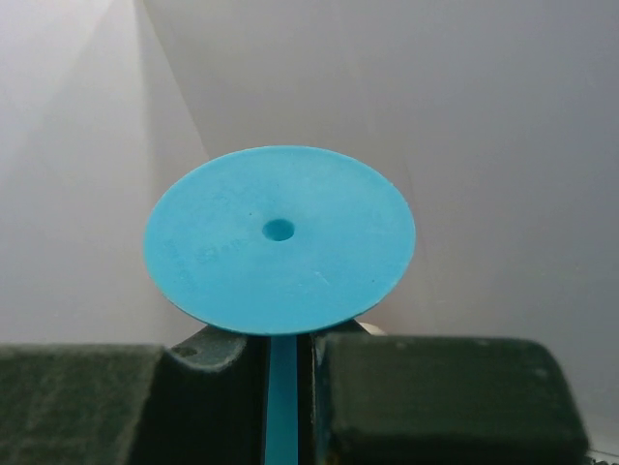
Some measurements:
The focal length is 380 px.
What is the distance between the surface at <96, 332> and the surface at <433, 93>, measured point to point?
~25.3 inches

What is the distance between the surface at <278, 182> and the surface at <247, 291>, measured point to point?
~1.5 inches

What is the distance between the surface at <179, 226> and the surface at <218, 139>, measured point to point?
~28.7 inches

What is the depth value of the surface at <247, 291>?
~3.6 inches

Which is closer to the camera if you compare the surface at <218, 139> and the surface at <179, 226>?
the surface at <179, 226>

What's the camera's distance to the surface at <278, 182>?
~4.6 inches

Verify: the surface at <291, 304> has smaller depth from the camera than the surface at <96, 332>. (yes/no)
yes

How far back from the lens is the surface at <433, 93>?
~20.2 inches

